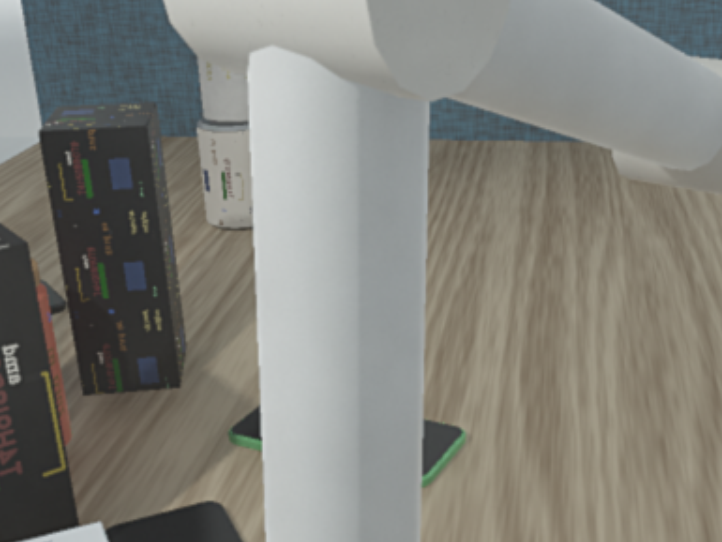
Give me the depth of the spot at x=152, y=347. No need to be exact.
about 31 inches
From the camera's viewpoint, is the spot at x=227, y=102 closer in than the spot at x=344, y=141? True or false?
false
Is the spot at x=434, y=72 located more distant from the camera compared to the spot at x=227, y=250? True or false?
false
Farther one, the spot at x=640, y=98 or the spot at x=205, y=454?
the spot at x=205, y=454
